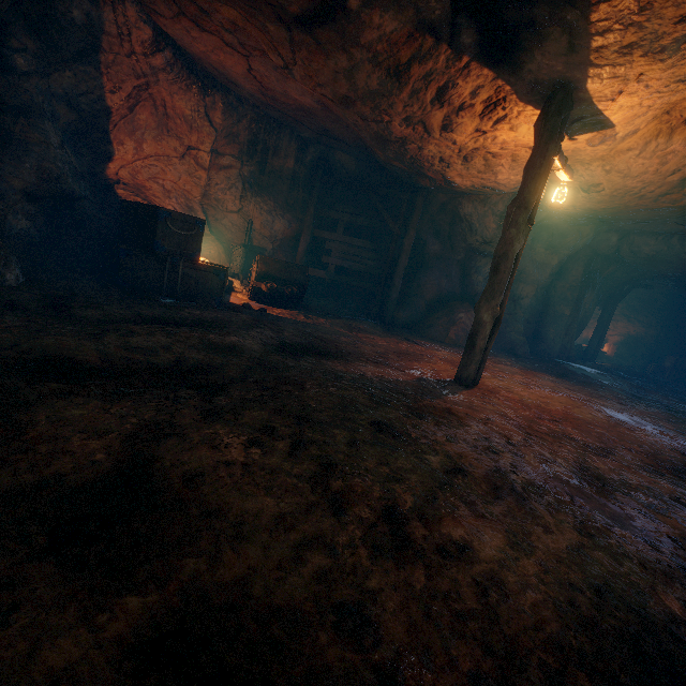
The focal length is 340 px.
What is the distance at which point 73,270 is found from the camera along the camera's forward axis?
6.95 metres

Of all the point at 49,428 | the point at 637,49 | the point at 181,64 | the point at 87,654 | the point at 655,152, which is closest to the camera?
the point at 87,654

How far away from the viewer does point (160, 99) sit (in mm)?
8469

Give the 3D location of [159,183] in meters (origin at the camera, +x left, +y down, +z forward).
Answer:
(5.37, -4.65, 10.02)

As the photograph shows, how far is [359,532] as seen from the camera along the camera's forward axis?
1912 mm

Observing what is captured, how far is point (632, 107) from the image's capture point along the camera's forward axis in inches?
221

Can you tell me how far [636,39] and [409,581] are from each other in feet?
20.2

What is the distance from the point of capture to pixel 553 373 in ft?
34.1

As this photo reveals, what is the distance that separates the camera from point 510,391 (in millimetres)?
6312

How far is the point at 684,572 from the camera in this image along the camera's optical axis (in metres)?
2.33

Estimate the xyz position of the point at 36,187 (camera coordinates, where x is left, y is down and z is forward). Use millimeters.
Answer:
(5907, -3011, 6621)

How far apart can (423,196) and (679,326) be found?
707 inches

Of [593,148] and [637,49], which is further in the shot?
[593,148]

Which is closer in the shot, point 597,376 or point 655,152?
point 655,152

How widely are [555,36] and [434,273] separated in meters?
8.34

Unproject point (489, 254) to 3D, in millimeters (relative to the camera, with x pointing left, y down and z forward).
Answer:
(-5092, -3078, 11938)

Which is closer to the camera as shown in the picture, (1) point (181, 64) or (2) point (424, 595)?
(2) point (424, 595)

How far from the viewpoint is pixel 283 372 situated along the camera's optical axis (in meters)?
4.30

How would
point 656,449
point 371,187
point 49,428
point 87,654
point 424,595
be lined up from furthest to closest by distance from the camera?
point 371,187 → point 656,449 → point 49,428 → point 424,595 → point 87,654

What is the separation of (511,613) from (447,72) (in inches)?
268

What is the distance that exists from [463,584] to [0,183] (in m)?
8.90

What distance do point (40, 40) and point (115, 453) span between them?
8.41 metres

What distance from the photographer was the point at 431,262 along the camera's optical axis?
12773mm
